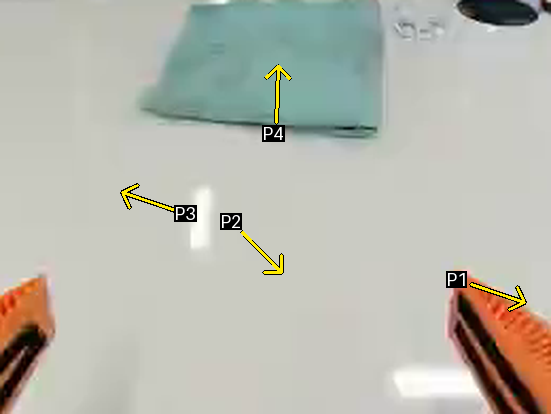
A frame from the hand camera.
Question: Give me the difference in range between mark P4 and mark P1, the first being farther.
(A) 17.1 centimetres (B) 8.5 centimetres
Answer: A

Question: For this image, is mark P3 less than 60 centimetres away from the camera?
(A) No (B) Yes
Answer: B

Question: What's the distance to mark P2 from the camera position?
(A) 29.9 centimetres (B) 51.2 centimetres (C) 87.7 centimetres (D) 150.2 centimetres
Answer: A

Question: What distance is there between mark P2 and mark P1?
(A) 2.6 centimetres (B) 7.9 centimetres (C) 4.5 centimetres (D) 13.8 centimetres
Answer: D

